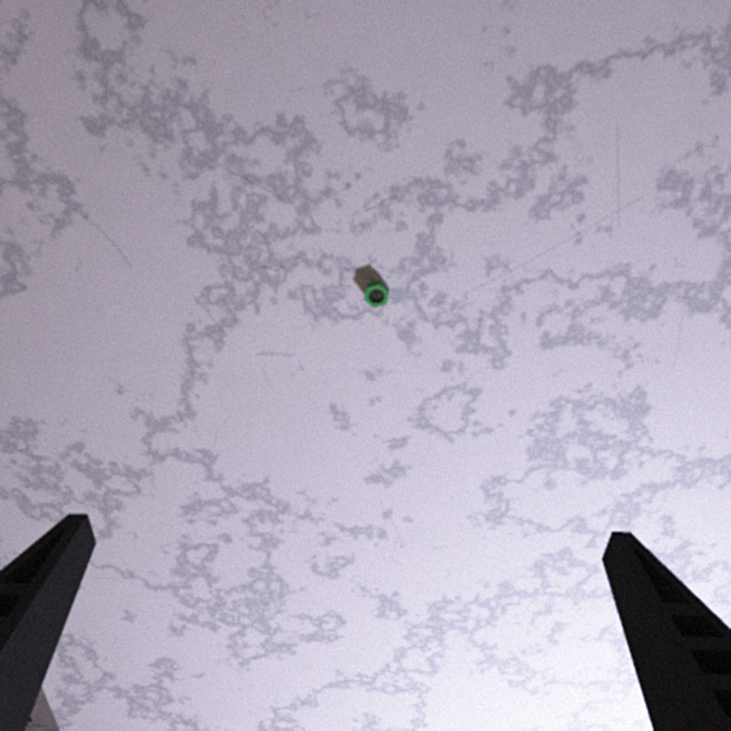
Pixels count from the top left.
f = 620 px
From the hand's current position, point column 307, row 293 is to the left.
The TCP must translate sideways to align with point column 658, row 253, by 4.7 inches right.
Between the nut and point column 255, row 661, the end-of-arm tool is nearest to the nut.
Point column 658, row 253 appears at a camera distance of 9.9 inches.
